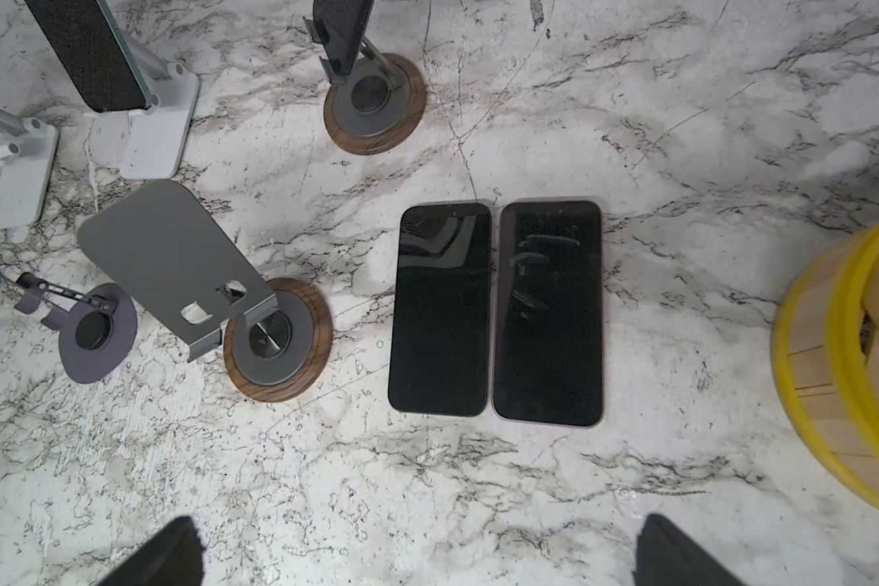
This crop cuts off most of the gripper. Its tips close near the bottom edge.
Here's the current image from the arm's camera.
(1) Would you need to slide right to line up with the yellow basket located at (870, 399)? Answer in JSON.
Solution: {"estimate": true}
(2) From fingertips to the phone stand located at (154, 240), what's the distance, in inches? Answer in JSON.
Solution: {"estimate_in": 9.3}
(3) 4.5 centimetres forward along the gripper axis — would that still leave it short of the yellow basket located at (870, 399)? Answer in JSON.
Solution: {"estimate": true}
